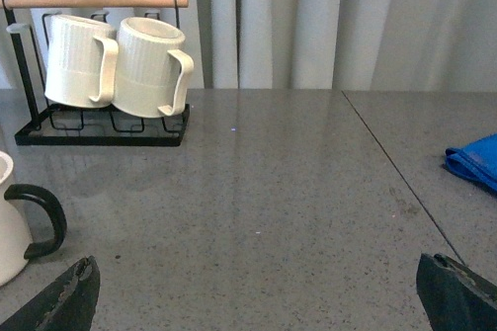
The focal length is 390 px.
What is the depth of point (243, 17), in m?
0.676
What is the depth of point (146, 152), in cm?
49.8
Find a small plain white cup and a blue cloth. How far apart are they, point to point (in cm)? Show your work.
Small plain white cup: at (82, 48), depth ≈ 44.2 cm
Blue cloth: at (495, 161), depth ≈ 41.8 cm
Difference in the image plane ≈ 46.8 cm
Depth difference = 44.2 - 41.8 = 2.4 cm
Straight-line distance = sqrt(difference in the image plane^2 + depth difference^2) = sqrt(46.8^2 + 2.4^2) = 46.9 cm
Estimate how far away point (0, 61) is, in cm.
72.4
